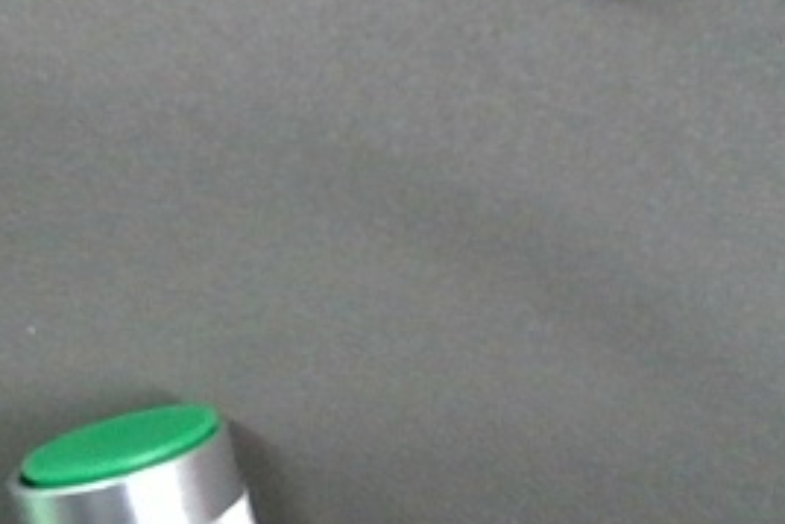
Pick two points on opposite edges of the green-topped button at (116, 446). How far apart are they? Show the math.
Actual size ≈ 2.4 cm
Opposite edges: (22, 474), (217, 418)
Size in pixels = √((217 - 22)² + (474 - 418)²) = 203 px
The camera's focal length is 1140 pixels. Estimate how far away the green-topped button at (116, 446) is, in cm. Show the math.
Distance from the camera = focal length × actual size / size in pixels = 1140 × 2.4 / 203 = 13.5 cm
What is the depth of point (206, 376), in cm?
14.9
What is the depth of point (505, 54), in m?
0.141
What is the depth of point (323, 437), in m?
0.150
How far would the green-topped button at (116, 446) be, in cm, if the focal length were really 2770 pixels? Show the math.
Distance from the camera = focal length × actual size / size in pixels = 2770 × 2.4 / 203 = 32.7 cm
